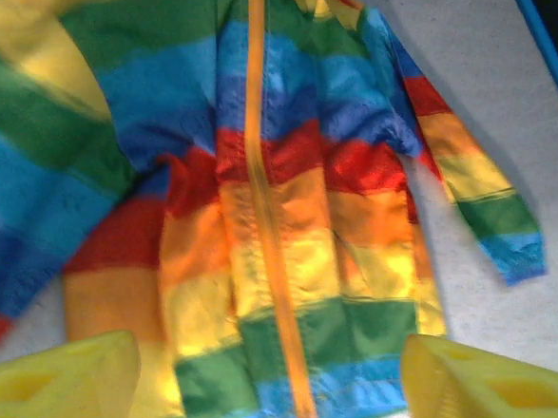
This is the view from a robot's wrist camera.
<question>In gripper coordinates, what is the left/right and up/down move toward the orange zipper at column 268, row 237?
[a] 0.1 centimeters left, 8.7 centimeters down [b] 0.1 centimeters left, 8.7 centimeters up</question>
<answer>[a] 0.1 centimeters left, 8.7 centimeters down</answer>
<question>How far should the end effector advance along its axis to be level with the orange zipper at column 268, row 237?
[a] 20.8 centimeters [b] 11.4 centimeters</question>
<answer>[a] 20.8 centimeters</answer>
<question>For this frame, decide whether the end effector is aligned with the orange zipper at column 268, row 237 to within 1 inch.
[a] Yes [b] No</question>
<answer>[b] No</answer>
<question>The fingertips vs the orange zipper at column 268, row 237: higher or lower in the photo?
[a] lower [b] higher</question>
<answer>[a] lower</answer>
